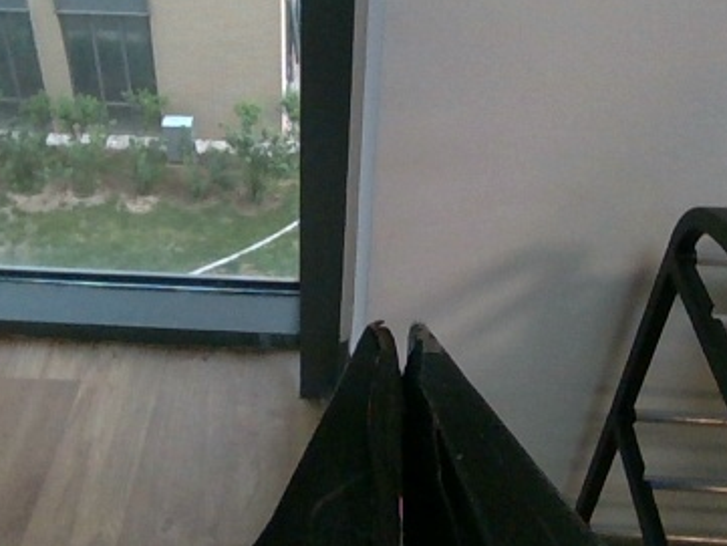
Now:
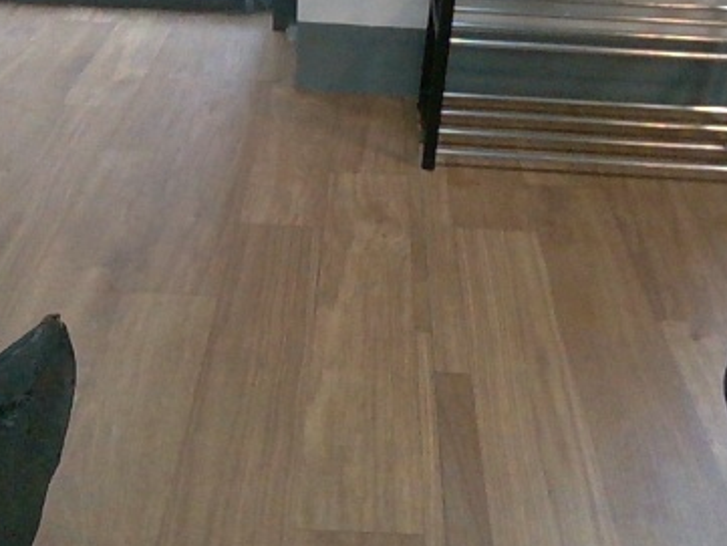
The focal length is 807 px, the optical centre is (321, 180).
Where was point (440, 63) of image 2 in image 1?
hidden
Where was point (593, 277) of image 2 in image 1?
hidden
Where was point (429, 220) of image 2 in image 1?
hidden
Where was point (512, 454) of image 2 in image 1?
hidden
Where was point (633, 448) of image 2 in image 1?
hidden
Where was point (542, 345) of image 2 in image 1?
hidden
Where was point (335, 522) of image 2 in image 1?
out of view
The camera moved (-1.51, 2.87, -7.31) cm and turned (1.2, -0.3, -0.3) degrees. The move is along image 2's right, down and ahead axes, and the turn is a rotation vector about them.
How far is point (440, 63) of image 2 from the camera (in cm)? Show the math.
Same point in image 1: hidden, so can't triangulate
Depth ≈ 106.4 cm
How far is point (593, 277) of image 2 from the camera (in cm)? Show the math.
Same point in image 1: hidden, so can't triangulate
Depth ≈ 91.9 cm
